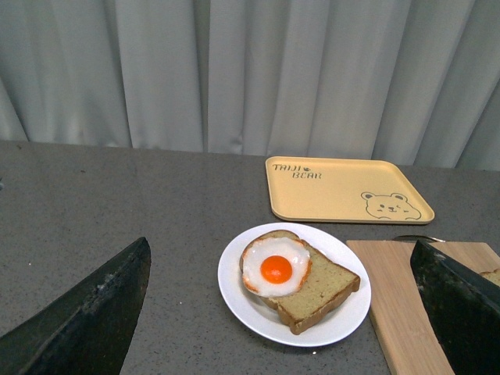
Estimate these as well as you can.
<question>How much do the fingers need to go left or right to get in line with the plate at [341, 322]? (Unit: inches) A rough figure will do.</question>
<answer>right: 4</answer>
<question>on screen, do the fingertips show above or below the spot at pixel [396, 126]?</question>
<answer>below</answer>
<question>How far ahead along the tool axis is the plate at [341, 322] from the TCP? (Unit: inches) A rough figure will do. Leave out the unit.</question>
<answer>6</answer>
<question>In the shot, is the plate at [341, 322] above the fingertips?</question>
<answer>no</answer>
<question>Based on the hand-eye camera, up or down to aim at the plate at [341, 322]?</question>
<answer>down</answer>
